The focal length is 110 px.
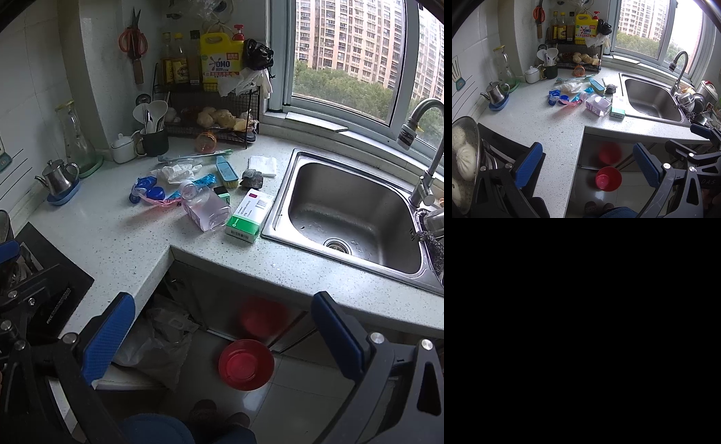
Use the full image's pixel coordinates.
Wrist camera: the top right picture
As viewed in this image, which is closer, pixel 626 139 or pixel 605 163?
pixel 626 139

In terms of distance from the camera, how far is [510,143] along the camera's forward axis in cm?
28.8

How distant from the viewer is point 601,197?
74.2 cm

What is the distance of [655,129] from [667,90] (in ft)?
1.630

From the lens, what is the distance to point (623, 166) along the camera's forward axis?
0.761 m

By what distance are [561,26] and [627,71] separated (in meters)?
0.582

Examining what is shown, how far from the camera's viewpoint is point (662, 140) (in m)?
0.362

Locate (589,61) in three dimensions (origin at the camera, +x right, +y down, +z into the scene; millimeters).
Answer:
(21, -300, 623)

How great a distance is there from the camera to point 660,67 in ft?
2.346

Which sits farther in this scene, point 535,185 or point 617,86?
point 617,86

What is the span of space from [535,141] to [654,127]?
1.546ft

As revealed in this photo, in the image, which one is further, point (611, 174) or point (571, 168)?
point (611, 174)

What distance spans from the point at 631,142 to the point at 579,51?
0.669 m

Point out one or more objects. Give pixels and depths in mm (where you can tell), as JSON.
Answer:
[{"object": "litter", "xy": [585, 99]}, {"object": "yellow detergent jug", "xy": [586, 30], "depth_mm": 525}]

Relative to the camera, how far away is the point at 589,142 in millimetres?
481

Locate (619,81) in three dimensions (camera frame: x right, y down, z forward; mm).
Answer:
(202, -166, 617)

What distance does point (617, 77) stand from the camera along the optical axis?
2.153ft

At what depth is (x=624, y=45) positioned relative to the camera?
2.390ft
